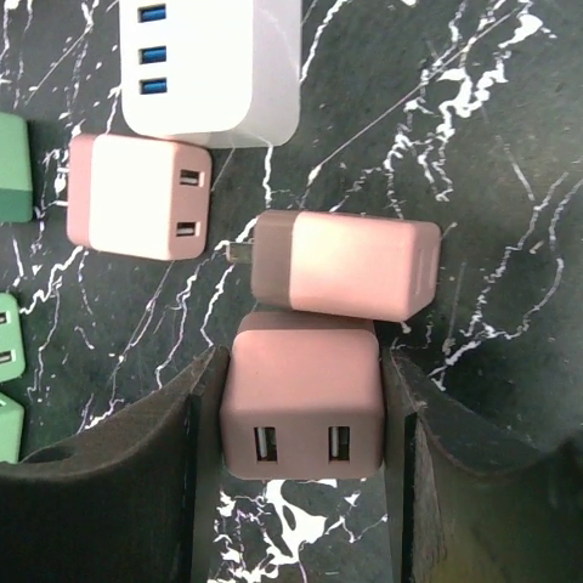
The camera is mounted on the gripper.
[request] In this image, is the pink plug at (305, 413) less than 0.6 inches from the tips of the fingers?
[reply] no
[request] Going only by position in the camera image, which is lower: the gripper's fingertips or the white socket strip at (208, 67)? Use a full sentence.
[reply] In the camera image, the gripper's fingertips appear lower than the white socket strip at (208, 67).
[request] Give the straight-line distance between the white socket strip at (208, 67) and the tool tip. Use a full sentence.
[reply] From the end effector fingertips to the white socket strip at (208, 67) it is 3.6 inches.
